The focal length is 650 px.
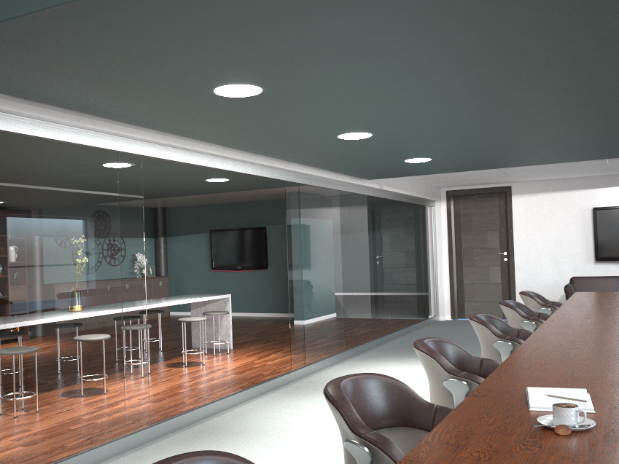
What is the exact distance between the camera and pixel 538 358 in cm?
282

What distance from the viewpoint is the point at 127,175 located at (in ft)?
13.6

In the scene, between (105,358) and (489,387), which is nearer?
(489,387)

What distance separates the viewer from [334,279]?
22.9 feet

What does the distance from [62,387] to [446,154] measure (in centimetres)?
378

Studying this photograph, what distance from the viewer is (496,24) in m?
2.47

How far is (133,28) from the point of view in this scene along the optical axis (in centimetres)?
233

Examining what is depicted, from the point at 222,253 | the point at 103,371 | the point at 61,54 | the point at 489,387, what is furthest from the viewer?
the point at 222,253

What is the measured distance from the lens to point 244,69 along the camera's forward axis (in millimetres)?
2913

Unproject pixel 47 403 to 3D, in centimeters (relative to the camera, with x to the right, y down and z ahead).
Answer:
(-142, 93, 345)

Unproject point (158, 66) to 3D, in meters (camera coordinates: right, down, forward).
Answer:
(-0.66, -0.72, 2.81)

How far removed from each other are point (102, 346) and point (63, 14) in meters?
2.24

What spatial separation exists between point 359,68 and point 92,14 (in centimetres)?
126

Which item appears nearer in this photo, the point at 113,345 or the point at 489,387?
the point at 489,387

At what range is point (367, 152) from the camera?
5539mm

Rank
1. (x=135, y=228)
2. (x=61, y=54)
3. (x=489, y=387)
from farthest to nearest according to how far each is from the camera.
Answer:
(x=135, y=228), (x=61, y=54), (x=489, y=387)

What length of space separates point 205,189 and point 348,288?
221cm

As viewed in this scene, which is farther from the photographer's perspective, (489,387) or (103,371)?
(103,371)

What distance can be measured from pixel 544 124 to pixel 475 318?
1.50 meters

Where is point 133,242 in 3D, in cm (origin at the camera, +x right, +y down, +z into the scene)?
(-114, 7, 415)

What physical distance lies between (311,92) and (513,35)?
112 centimetres

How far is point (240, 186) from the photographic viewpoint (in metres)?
7.84

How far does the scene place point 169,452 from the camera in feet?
12.9
